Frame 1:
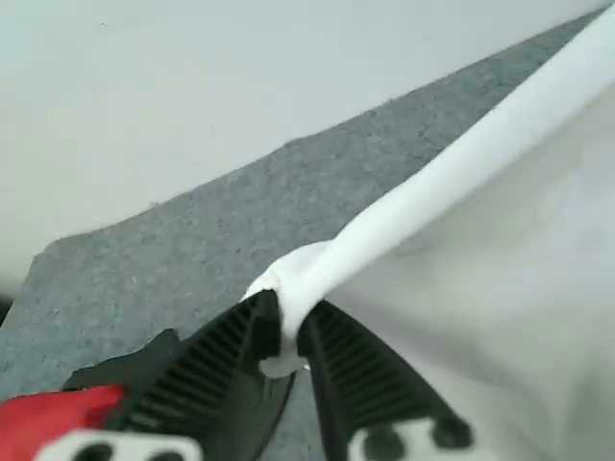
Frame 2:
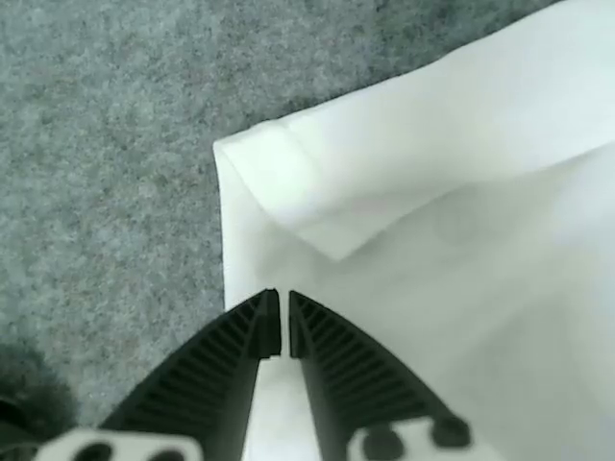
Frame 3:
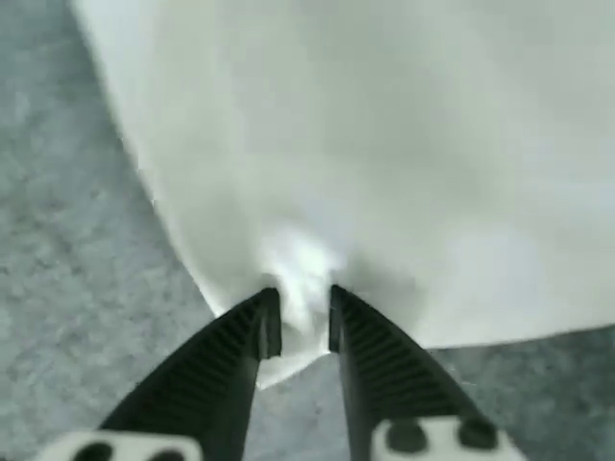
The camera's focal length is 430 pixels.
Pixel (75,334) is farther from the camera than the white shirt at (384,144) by 2.1 centimetres.
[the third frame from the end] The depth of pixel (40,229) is 53.7 centimetres.
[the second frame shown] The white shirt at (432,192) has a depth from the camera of 13.0 centimetres.
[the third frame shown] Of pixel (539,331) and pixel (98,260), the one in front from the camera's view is pixel (98,260).
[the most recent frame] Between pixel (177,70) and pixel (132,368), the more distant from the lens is pixel (132,368).
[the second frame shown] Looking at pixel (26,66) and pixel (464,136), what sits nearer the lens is pixel (464,136).
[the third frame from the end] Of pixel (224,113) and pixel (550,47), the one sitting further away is pixel (224,113).
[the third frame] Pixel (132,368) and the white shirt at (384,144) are 9.9 centimetres apart.
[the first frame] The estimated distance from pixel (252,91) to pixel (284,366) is 34.5 centimetres.
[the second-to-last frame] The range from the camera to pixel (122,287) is 14.2 centimetres.
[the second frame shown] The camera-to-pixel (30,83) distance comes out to 15.0 centimetres.
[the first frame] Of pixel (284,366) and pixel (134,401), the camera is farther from pixel (284,366).
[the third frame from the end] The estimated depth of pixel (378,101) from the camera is 43.2 centimetres.
